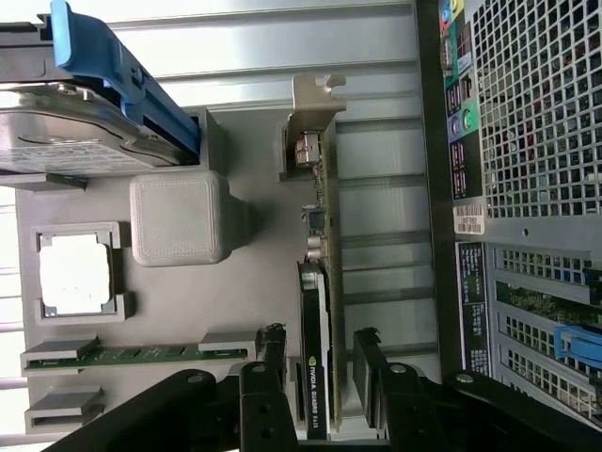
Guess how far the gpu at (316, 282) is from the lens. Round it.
18 centimeters
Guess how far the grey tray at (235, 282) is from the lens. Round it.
25 centimeters
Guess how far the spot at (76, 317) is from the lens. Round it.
24 centimeters
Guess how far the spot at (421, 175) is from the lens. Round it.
26 centimeters
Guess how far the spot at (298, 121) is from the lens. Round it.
15 centimeters
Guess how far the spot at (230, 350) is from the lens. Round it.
23 centimeters
